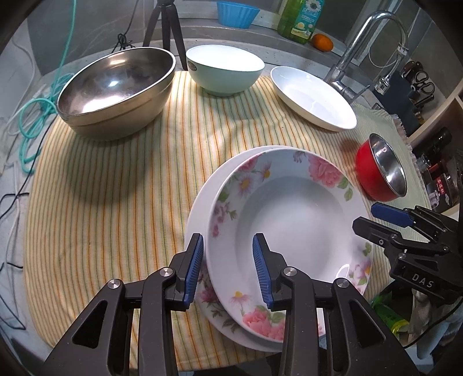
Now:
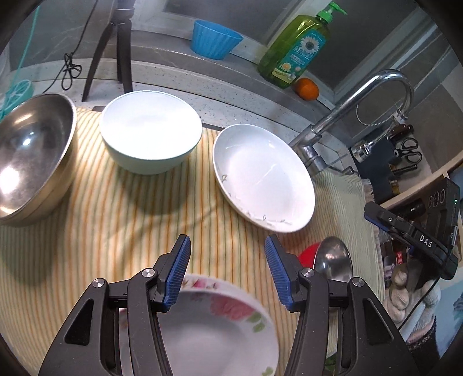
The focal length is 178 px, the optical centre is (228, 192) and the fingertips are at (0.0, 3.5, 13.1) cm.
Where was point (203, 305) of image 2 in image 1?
[303, 168]
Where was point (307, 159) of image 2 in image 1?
[339, 90]
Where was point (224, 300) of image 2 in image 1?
[318, 161]
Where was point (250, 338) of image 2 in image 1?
[344, 206]
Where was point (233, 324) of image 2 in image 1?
[327, 192]
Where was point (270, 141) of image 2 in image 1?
[308, 77]
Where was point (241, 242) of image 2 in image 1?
[311, 139]
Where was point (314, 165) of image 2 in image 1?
[346, 94]
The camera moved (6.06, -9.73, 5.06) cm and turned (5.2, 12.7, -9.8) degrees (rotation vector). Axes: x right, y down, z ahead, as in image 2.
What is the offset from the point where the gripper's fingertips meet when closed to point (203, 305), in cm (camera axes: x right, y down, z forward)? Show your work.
In image 1: (303, 168)
Lens distortion: too large to triangulate
Estimated depth ≈ 13.3 cm
Right of the camera ≈ -2.2 cm
Down from the camera ≈ 10.0 cm
Offset = (right, down, depth) - fingertips = (-2.2, 10.0, 13.3) - (0.0, 3.5, 13.1) = (-2.2, 6.5, 0.2) cm
Would the fingertips close on that exact spot? no
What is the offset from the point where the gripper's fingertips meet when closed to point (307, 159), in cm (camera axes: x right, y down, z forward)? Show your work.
In image 1: (339, 90)
Lens distortion: too large to triangulate
Estimated depth ≈ 32.4 cm
Right of the camera ≈ 15.6 cm
Down from the camera ≈ -6.5 cm
Offset = (right, down, depth) - fingertips = (15.6, -6.5, 32.4) - (0.0, 3.5, 13.1) = (15.6, -10.0, 19.3) cm
Would the fingertips close on that exact spot? no
